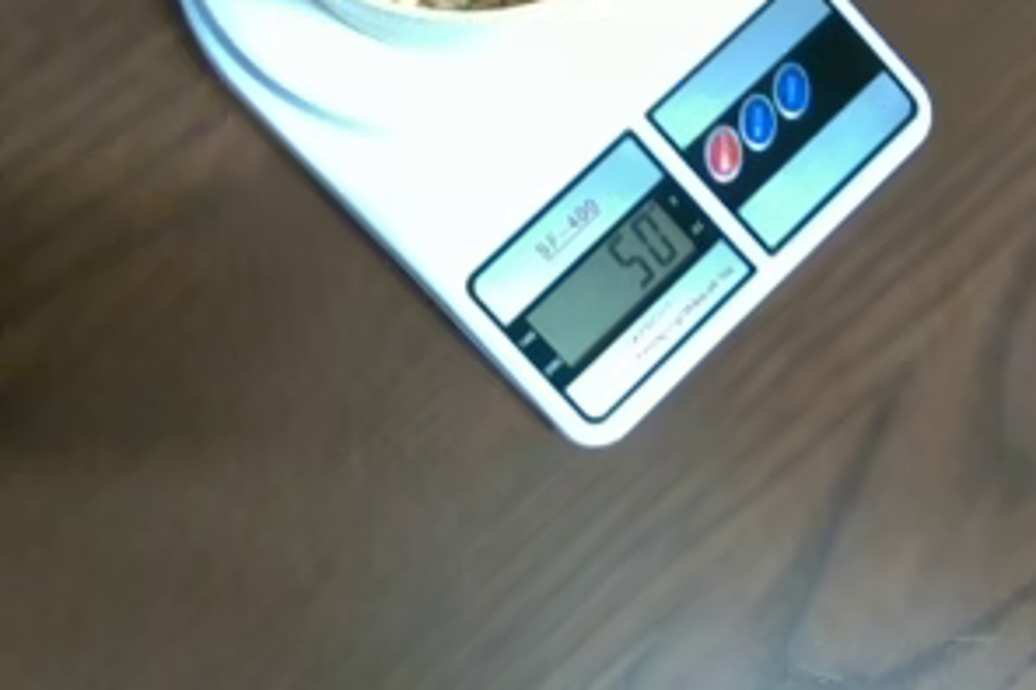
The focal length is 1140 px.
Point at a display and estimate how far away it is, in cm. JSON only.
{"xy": [642, 253], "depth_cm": 32.8}
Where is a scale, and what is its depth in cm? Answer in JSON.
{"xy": [603, 169], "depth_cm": 32.7}
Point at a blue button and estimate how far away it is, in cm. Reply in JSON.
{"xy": [789, 85], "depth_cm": 33.6}
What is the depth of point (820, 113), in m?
0.337
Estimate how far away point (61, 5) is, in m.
0.348
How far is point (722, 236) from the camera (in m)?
0.331
